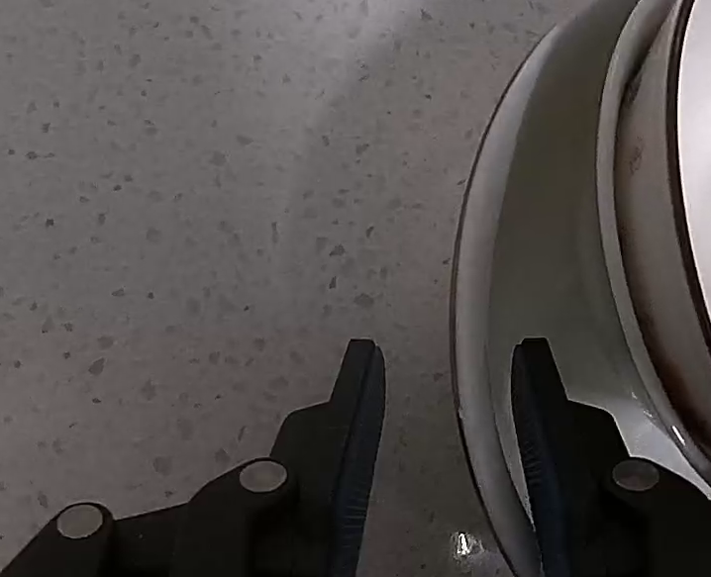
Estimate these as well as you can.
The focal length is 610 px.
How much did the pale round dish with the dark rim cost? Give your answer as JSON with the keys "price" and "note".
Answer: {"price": null, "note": "The photo doesn't show what the dish cost."}
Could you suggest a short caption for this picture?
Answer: Gripper reaching over a dish's rim
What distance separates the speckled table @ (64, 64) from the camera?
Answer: 163mm
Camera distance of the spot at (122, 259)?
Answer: 161mm
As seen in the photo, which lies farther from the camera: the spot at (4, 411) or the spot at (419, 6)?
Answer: The spot at (419, 6)
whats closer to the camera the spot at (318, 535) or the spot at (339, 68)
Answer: The spot at (318, 535)
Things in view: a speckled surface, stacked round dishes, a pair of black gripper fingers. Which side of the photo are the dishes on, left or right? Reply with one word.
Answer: Right
